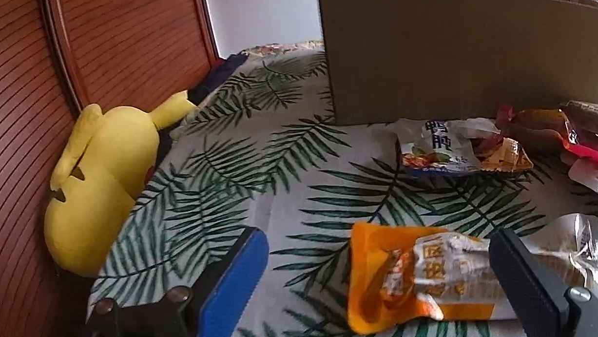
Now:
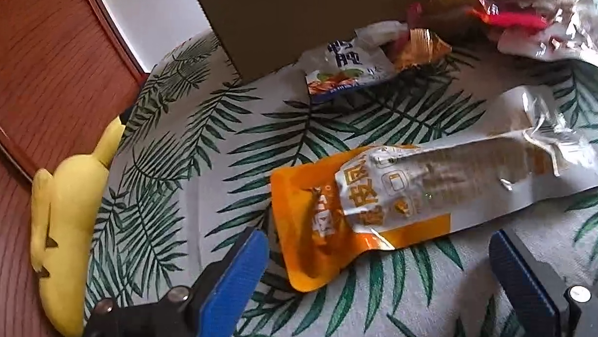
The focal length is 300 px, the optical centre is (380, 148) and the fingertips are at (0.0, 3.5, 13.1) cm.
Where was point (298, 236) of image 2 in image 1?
[366, 285]
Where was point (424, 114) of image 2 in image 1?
[493, 213]
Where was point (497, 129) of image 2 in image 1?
[550, 245]
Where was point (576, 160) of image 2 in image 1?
out of view
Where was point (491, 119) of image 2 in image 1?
[546, 235]
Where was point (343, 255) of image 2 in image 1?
[401, 314]
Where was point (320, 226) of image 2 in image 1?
[390, 285]
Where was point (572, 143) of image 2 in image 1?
out of view
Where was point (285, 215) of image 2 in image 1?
[360, 265]
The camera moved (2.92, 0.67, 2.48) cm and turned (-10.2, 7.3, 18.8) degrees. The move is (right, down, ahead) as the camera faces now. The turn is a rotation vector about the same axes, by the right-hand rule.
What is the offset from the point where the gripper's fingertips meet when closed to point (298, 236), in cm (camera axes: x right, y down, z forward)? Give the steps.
In image 1: (366, 285)
Lens distortion: too large to triangulate
Depth ≈ 12.2 cm
Right of the camera ≈ -3.5 cm
Down from the camera ≈ 3.8 cm
From the fingertips = (right, down, depth) − fingertips = (-3.5, 3.8, 12.2) − (0.0, 3.5, 13.1) = (-3.5, 0.3, -0.9) cm
Between the fingers? maybe
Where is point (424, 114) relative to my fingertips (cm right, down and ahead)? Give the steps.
In image 1: (493, 213)
Lens distortion: too large to triangulate
Depth ≈ 16.8 cm
Right of the camera = (x − centre x) × depth ÷ focal length = (424 − 380) × 16.8 ÷ 300 = 2.5 cm
Down from the camera = (y − centre y) × depth ÷ focal length = (114 − 148) × 16.8 ÷ 300 = -1.9 cm
From the fingertips = (right, down, depth) − fingertips = (2.5, -1.9, 16.8) − (0.0, 3.5, 13.1) = (2.5, -5.4, 3.7) cm
Between the fingers? no
